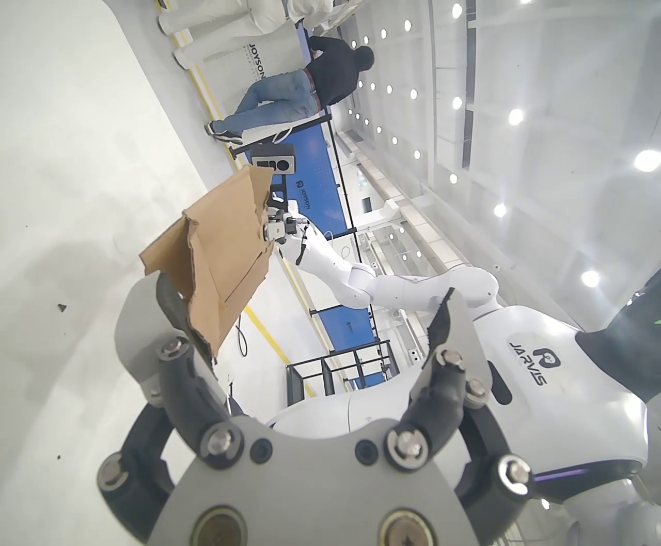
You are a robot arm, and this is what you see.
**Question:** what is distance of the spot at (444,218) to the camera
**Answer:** 4.80m.

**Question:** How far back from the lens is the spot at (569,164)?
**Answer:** 2.49m.

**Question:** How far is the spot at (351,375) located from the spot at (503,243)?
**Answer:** 3.12m.

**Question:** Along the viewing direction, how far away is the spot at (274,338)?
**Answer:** 2.56m.

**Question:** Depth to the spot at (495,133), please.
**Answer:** 3.20m.

